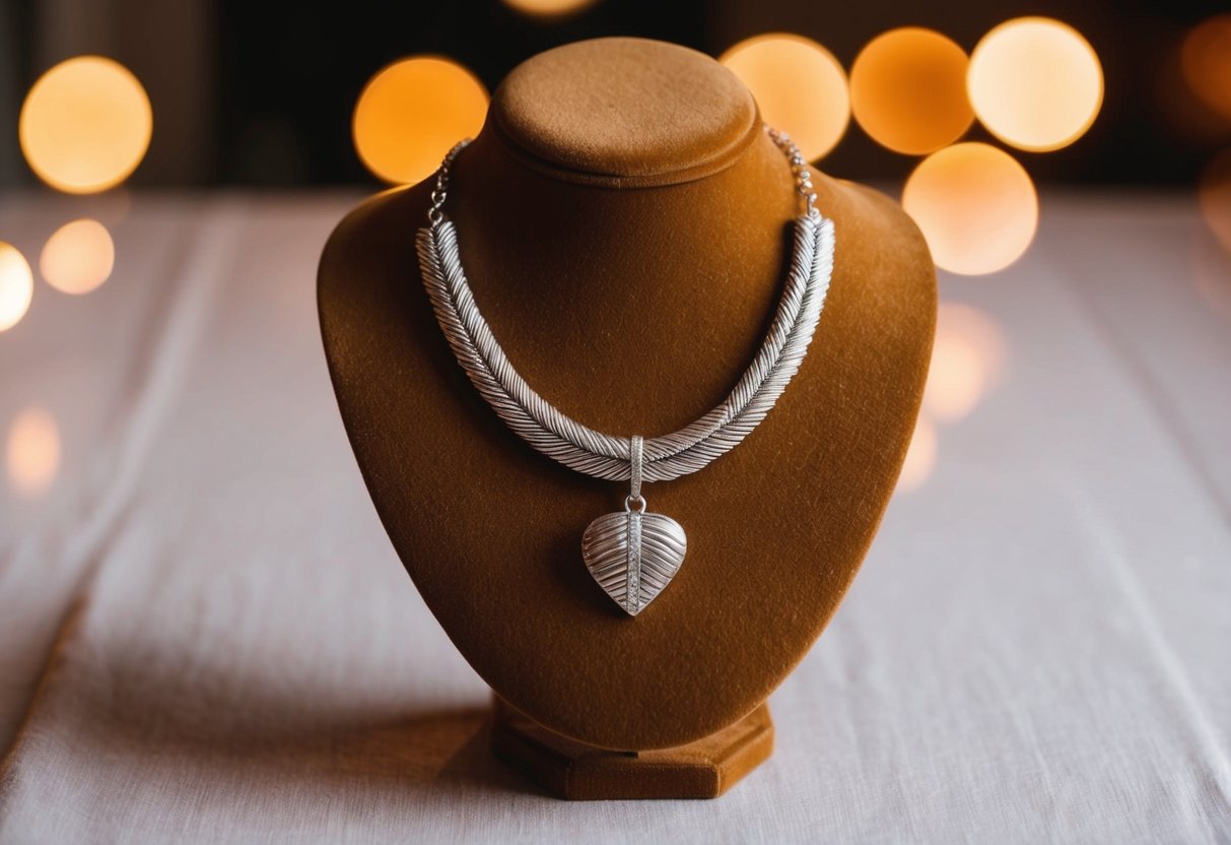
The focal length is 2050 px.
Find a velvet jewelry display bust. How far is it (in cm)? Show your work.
Pixel: (627, 346)
Endpoints: (608, 39), (652, 790)
Span in pixels = √((652 - 608)² + (790 - 39)²) = 752 px
True span ≈ 23.5 cm
Depth = focal length × true span / span in pixels = 2050 × 23.5 / 752 = 64.1 cm
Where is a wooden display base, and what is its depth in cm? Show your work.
Pixel: (631, 768)
Endpoints: (491, 751), (764, 760)
Span in pixels = √((764 - 491)² + (760 - 751)²) = 273 px
True span ≈ 8.9 cm
Depth = focal length × true span / span in pixels = 2050 × 8.9 / 273 = 66.8 cm
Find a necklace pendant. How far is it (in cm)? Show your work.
Pixel: (634, 545)
Endpoints: (630, 614), (639, 436)
Span in pixels = √((639 - 630)² + (614 - 436)²) = 178 px
True span ≈ 5.5 cm
Depth = focal length × true span / span in pixels = 2050 × 5.5 / 178 = 63.3 cm
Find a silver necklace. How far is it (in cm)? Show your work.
Pixel: (633, 458)
Endpoints: (492, 406), (796, 370)
Span in pixels = √((796 - 492)² + (406 - 370)²) = 306 px
True span ≈ 9.4 cm
Depth = focal length × true span / span in pixels = 2050 × 9.4 / 306 = 63.0 cm
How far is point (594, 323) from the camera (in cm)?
64.6
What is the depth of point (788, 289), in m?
0.64
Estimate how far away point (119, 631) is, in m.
0.76
